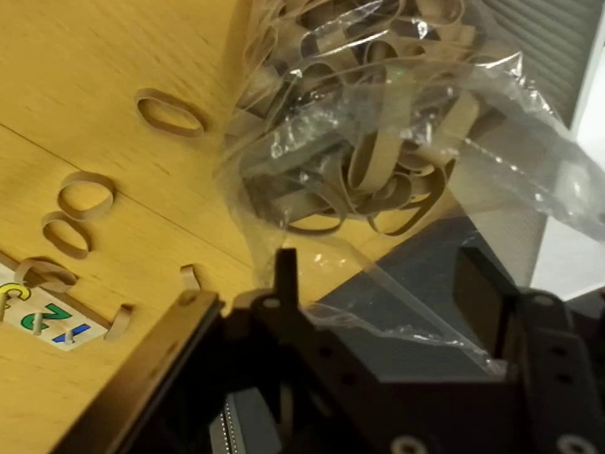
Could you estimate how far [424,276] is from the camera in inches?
21.96

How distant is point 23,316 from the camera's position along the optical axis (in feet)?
1.40

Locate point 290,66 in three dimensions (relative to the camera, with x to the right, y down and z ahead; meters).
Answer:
(-0.005, -0.072, 0.207)

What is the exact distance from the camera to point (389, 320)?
572 mm

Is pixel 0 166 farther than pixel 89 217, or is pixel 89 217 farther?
pixel 89 217

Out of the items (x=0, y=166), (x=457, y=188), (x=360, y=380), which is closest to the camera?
(x=360, y=380)

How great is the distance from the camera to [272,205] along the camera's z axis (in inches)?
8.47

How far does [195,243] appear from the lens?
1.444 feet

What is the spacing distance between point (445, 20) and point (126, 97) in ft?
0.72

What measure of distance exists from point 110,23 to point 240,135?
143 millimetres

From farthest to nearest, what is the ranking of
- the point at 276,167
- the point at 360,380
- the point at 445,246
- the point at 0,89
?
1. the point at 445,246
2. the point at 0,89
3. the point at 276,167
4. the point at 360,380

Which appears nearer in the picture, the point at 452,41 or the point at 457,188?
the point at 452,41

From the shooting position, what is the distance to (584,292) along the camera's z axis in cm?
37.1

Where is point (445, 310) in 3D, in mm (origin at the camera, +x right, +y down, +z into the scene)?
(167, 98, 542)

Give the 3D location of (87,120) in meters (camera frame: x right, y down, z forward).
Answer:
(-0.151, -0.075, 0.325)

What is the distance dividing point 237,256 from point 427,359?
0.824ft

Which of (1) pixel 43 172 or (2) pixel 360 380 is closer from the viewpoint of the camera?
(2) pixel 360 380

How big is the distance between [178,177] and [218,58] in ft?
0.35

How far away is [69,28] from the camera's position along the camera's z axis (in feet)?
0.93

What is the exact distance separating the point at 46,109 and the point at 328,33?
21.3cm

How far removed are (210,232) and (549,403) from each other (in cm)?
38.2

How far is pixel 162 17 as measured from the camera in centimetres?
29.3

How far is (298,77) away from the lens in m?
0.20
